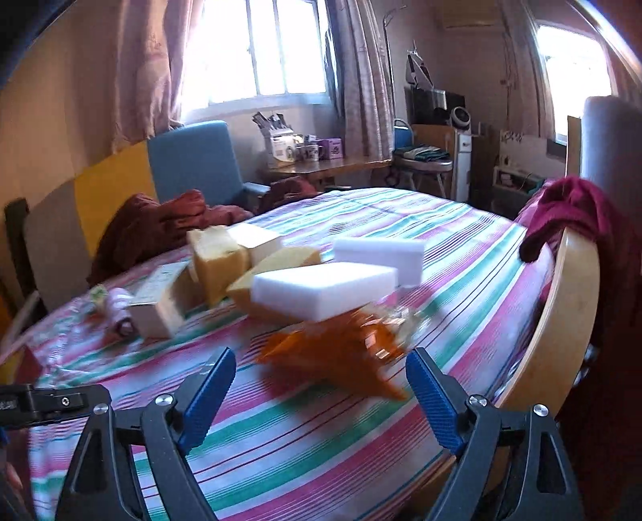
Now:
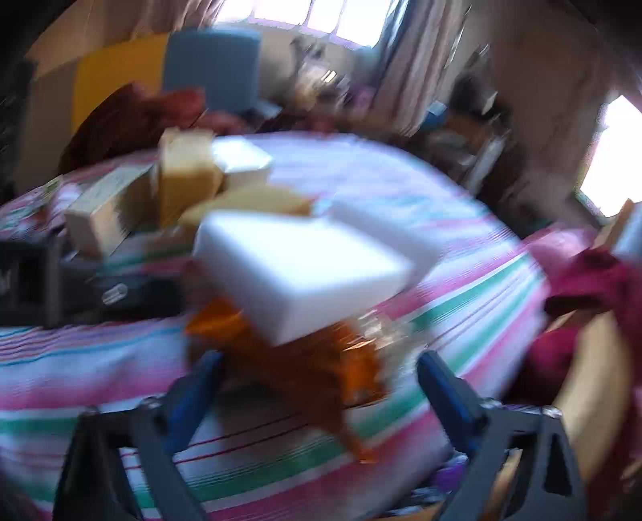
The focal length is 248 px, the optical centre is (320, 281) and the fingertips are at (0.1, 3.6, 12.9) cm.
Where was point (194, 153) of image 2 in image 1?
[220, 240]
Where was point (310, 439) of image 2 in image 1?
[368, 408]
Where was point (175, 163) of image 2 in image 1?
[209, 251]
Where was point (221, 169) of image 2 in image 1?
[245, 246]
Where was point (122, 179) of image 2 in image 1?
[170, 272]
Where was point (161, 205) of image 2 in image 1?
[206, 288]
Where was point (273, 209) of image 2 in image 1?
[293, 265]
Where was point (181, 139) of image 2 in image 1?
[204, 233]
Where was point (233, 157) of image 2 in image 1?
[249, 236]
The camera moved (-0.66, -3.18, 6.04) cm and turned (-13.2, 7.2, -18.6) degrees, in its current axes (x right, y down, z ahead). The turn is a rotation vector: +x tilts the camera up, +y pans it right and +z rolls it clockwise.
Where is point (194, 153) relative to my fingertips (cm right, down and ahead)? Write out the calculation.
In image 1: (220, 240)
Lens distortion: too large to triangulate
Depth ≈ 19.5 cm
Right of the camera ≈ -12.3 cm
Down from the camera ≈ -12.5 cm
From the fingertips = (right, down, depth) - fingertips = (-12.3, -12.5, 19.5) - (0.1, 3.6, 12.9) = (-12.4, -16.1, 6.6) cm
Between the fingers? no
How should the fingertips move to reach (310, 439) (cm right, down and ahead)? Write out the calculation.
In image 1: (368, 408)
Lens distortion: too large to triangulate
Depth ≈ 11.7 cm
Right of the camera ≈ -0.6 cm
Down from the camera ≈ 8.9 cm
From the fingertips = (right, down, depth) - fingertips = (-0.6, 8.9, 11.7) - (0.1, 3.6, 12.9) = (-0.7, 5.3, -1.2) cm
Between the fingers? no
